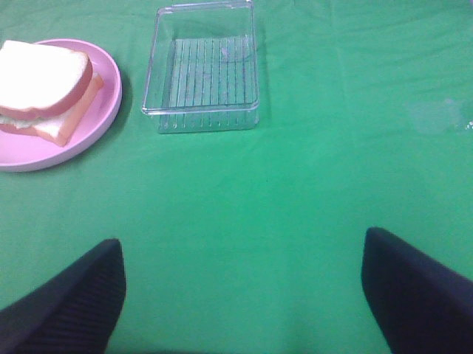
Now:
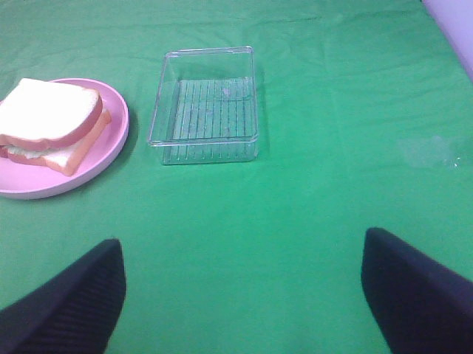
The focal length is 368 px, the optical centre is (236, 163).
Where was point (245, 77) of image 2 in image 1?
[245, 35]
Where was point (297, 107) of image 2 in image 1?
[300, 68]
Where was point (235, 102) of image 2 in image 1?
[234, 63]
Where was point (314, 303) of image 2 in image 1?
[315, 277]
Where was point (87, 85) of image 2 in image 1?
[75, 48]
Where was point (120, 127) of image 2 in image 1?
[112, 92]
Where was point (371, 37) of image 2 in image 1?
out of view
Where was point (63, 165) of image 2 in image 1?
[55, 135]
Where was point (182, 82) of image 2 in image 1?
[178, 41]
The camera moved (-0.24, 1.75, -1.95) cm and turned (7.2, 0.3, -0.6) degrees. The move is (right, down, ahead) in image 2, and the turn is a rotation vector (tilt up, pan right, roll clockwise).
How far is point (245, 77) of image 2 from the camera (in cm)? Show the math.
Match in image 1: (245, 35)
Lens distortion: small
With the camera's turn undone = (245, 35) rotated by (-7.2, -0.3, 0.6) degrees = (244, 85)
Shift in y = 85 - 77 = 8 px, too small to triangulate
Depth by eye: about 57.5 cm
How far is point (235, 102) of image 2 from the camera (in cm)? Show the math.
Match in image 1: (234, 63)
Lens distortion: small
With the camera's turn undone = (234, 63) rotated by (-7.2, -0.3, 0.6) degrees = (233, 111)
Shift in y = 111 - 102 = 9 px, too small to triangulate
Depth by eye: about 53.8 cm
